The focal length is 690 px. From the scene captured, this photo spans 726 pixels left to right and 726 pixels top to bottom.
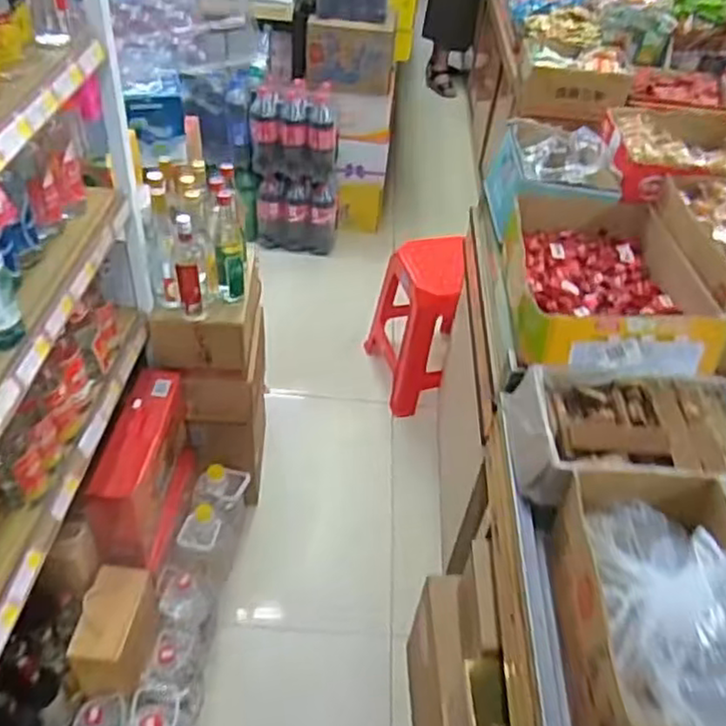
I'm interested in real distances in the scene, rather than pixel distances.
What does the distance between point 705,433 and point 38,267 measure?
3.588ft

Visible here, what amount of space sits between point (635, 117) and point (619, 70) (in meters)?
0.85

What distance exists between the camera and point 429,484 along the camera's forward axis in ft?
7.43

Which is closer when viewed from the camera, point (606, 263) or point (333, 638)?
point (606, 263)

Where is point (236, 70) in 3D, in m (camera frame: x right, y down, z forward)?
(-0.430, -0.994, 2.346)

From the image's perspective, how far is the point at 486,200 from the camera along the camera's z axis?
63.19 inches

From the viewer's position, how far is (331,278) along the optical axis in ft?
9.02

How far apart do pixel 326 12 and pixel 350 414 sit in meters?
1.33

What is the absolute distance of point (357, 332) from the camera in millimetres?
2780

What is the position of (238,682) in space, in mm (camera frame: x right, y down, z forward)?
(-282, 726, 1572)

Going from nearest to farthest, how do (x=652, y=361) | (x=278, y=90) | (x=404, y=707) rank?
1. (x=652, y=361)
2. (x=404, y=707)
3. (x=278, y=90)

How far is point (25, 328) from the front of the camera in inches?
41.13

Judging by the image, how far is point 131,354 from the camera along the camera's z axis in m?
1.47

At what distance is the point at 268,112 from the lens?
2.38 metres

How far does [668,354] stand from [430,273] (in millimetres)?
991

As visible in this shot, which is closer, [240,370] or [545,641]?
[545,641]

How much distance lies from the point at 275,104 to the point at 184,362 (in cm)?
119.6

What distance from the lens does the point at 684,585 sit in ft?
3.02

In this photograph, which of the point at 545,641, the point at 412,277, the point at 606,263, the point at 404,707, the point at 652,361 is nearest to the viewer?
the point at 545,641

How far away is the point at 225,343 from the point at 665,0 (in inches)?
71.10

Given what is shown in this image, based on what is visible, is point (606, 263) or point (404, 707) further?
point (404, 707)

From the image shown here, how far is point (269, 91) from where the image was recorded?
7.768 ft

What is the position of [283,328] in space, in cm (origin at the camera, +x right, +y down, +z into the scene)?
(-31.8, -13.7, 276.0)
